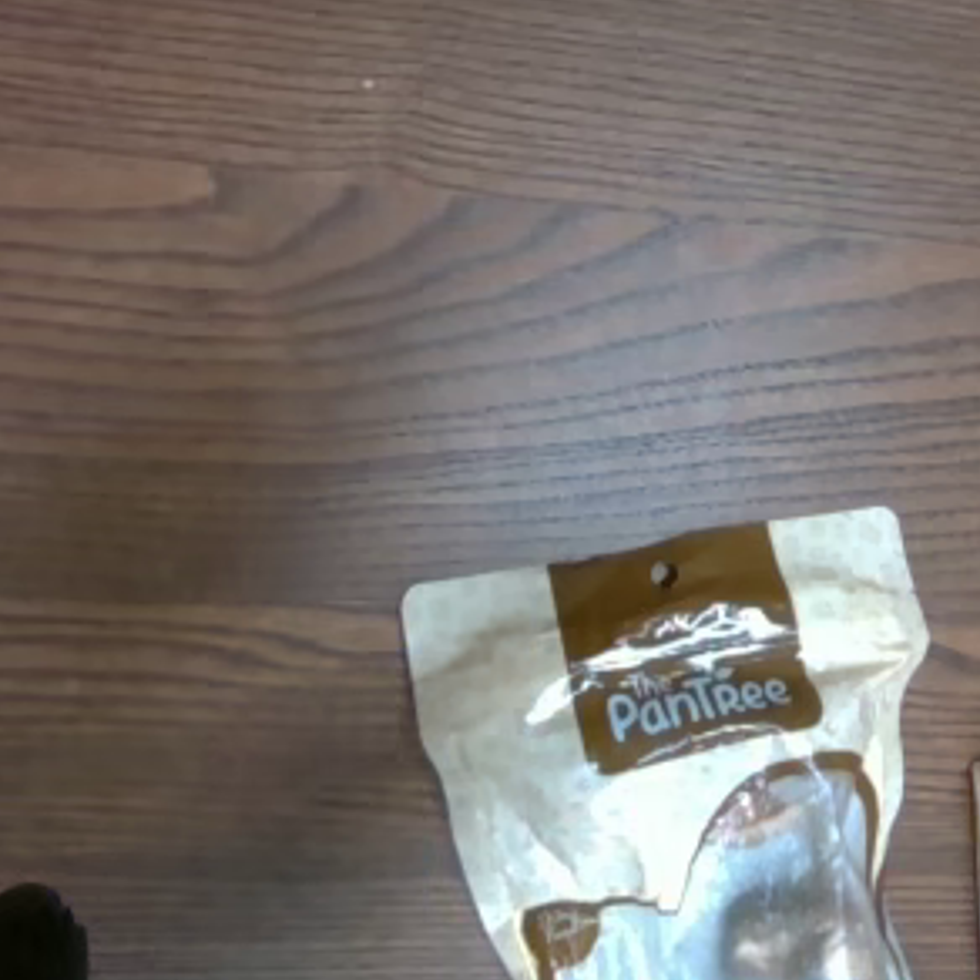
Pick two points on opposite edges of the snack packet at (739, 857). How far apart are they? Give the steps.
Real size ≈ 12.8 cm
Opposite edges: (471, 891), (888, 839)
Apparent size = √((888 - 471)² + (891 - 839)²) = 420 px
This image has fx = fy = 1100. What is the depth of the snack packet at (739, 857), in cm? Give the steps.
Depth = focal length · real size / apparent size = 1100 · 12.8 / 420 = 33.5 cm
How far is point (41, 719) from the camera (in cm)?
29.9
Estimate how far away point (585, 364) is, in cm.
32.3
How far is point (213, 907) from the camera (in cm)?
31.0
